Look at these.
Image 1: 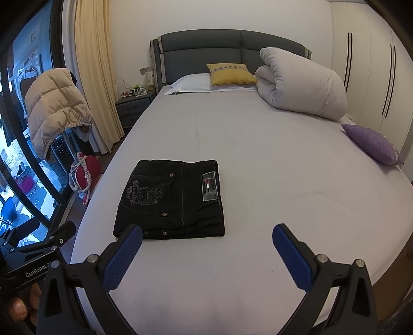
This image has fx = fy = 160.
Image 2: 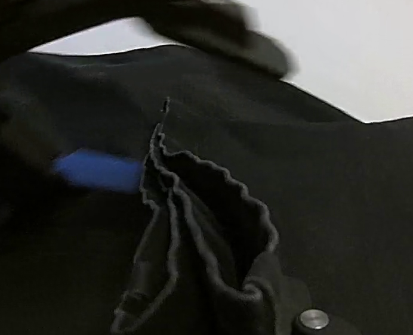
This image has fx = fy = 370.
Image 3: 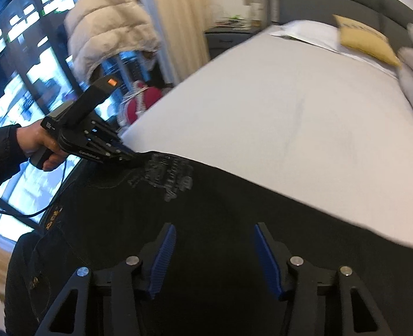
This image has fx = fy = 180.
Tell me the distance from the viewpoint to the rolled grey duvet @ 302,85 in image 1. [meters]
0.71 metres.

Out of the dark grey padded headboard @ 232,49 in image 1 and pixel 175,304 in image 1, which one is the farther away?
The dark grey padded headboard @ 232,49 in image 1.

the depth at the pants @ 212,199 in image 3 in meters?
0.22 metres.

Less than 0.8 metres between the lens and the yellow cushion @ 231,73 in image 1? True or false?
False.

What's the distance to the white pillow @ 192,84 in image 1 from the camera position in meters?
1.32 metres.

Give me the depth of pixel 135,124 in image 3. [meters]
0.42 metres.

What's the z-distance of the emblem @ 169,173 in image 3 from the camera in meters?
0.25 metres.

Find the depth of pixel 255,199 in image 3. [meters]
0.21 metres.

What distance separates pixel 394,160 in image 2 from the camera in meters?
0.23 metres.

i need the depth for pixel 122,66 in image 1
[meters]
1.45 metres.

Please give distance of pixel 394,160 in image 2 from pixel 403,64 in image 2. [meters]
0.25 metres.

